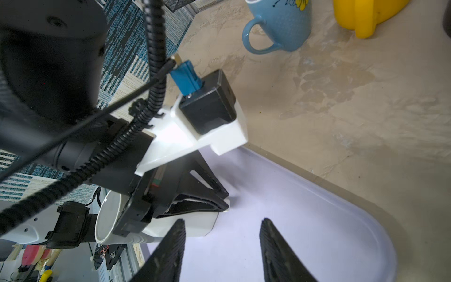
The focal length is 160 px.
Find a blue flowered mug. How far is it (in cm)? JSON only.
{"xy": [282, 17], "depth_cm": 22.5}
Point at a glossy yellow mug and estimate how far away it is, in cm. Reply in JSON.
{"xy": [359, 15], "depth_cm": 17.1}
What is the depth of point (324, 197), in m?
0.18
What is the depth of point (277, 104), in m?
0.26
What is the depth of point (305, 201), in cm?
18.7
